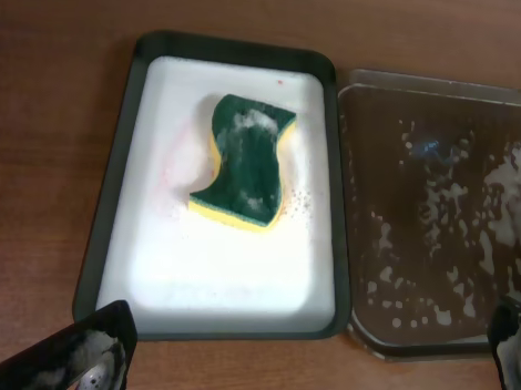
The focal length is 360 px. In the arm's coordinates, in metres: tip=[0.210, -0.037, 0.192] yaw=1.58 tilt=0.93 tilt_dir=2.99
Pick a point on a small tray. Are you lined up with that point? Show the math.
Small tray: pixel (214, 283)
Going straight down, the gripper lands at: (255, 348)
Offset right in the picture ≈ -0.037 m
Offset up in the picture ≈ 0.045 m
Picture right, in the arm's axes = (cos(yaw), sin(yaw)) = (cos(1.58), sin(1.58)) = (-0.009, 1.000)
Picture up, in the arm's axes = (-sin(yaw), cos(yaw)) = (-1.000, -0.009)
Move = offset right × picture right + offset up × picture up = -0.037 × (-0.009, 1.000) + 0.045 × (-1.000, -0.009) = (-0.045, -0.037) m
Goal = tip + move = (0.210, -0.037) + (-0.045, -0.037) = (0.165, -0.074) m
Length of the move = √((-0.045)² + (-0.037)²) = 0.058 m
Lined up (within 0.02 m)? 0.058 ≥ 0.02, so no
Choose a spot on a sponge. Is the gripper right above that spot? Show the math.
Sponge: pixel (238, 202)
Going straight down, the gripper lands at: (255, 348)
Offset right in the picture ≈ -0.024 m
Offset up in the picture ≈ 0.102 m
Picture right, in the arm's axes = (cos(yaw), sin(yaw)) = (cos(1.58), sin(1.58)) = (-0.009, 1.000)
Picture up, in the arm's axes = (-sin(yaw), cos(yaw)) = (-1.000, -0.009)
Move = offset right × picture right + offset up × picture up = -0.024 × (-0.009, 1.000) + 0.102 × (-1.000, -0.009) = (-0.102, -0.025) m
Goal = tip + move = (0.210, -0.037) + (-0.102, -0.025) = (0.108, -0.062) m
Length of the move = √((-0.102)² + (-0.025)²) = 0.105 m
Lined up (within 0.02 m)? 0.105 ≥ 0.02, so no
